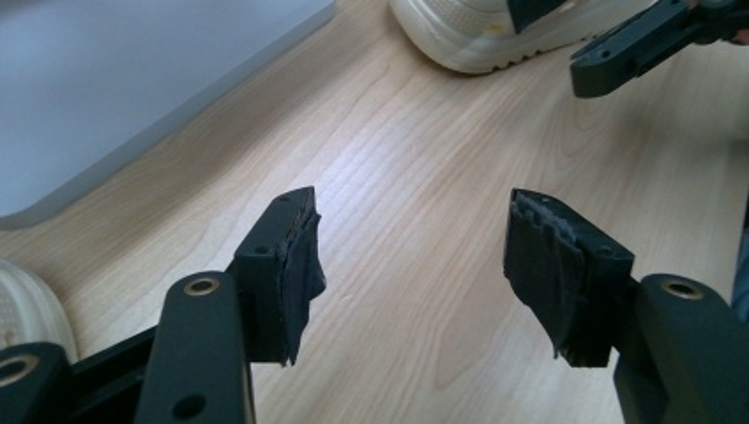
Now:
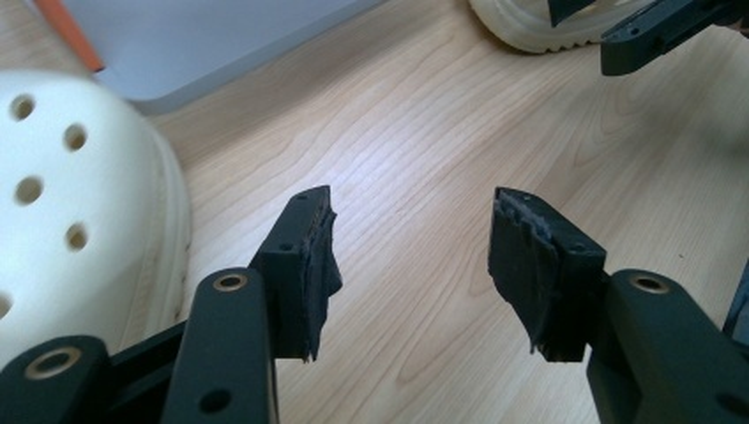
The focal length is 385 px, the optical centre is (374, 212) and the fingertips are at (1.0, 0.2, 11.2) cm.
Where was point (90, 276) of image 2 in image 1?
out of view
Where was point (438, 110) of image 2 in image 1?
[383, 157]
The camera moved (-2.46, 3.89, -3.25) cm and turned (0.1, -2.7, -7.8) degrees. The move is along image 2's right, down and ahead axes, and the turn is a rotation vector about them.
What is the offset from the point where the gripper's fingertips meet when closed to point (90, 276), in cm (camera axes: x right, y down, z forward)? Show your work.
Match in image 1: out of view, so can't triangulate
Estimated depth ≈ 11.3 cm
Right of the camera = (x − centre x) × depth ÷ focal length = (90 − 374) × 11.3 ÷ 385 = -8.3 cm
Down from the camera = (y − centre y) × depth ÷ focal length = (276 − 212) × 11.3 ÷ 385 = 1.9 cm
From the fingertips = (right, down, depth) − fingertips = (-8.3, 1.9, 11.3) − (1.0, 0.2, 11.2) = (-9.3, 1.7, 0.1) cm
Is that point where the fingertips would close? no
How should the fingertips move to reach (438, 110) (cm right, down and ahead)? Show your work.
Match in image 1: (383, 157)
Lens distortion: small
Without the rotation = (383, 157) rotated by (-0.1, 2.7, 7.8) degrees = (408, 161)
Disparity in y = 161 − 110 = 51 px
Pixels from centre = 161 − 212 = -51 px
Depth = (focal length × move down − pixels from centre × move ahead) ÷ disparity = (385 × 3.89 − (-51) × (-3.25)) ÷ 51 = (1497.65 − 165.75) ÷ 51 = 1331.9 ÷ 51 = 26.1 cm
Right of the camera = (x − centre x) × depth ÷ focal length = (438 − 374) × 26.1 ÷ 385 = 4.3 cm
Down from the camera = (y − centre y) × depth ÷ focal length = (110 − 212) × 26.1 ÷ 385 = -6.9 cm
From the fingertips = (right, down, depth) − fingertips = (4.3, -6.9, 26.1) − (1.0, 0.2, 11.2) = (3.3, -7.1, 14.9) cm
Is that point where the fingertips would close? no
